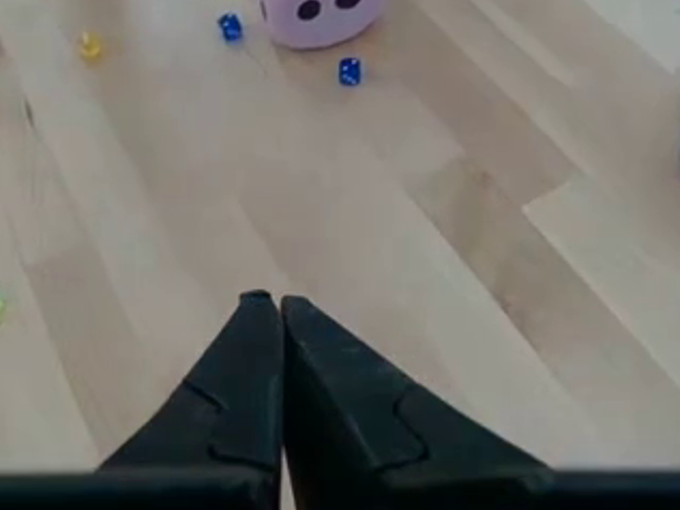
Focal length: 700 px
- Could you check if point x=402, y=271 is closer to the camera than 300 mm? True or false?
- false
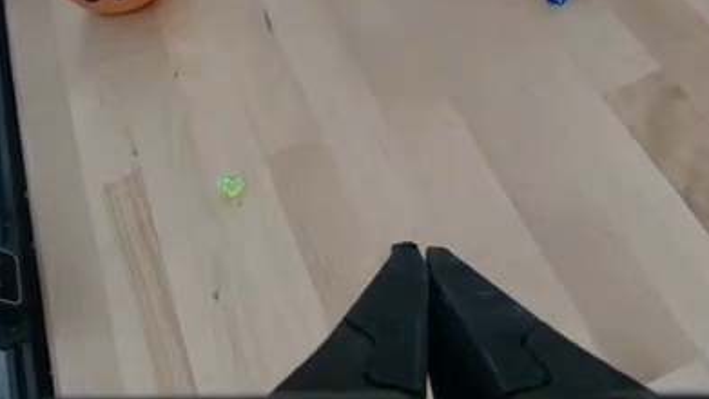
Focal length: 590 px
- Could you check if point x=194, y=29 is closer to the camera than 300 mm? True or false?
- false
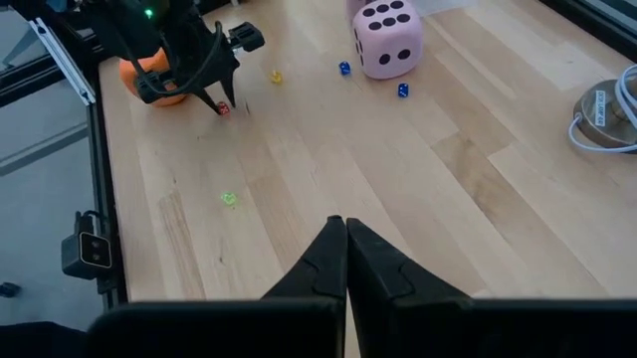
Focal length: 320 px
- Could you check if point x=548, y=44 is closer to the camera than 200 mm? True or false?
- false
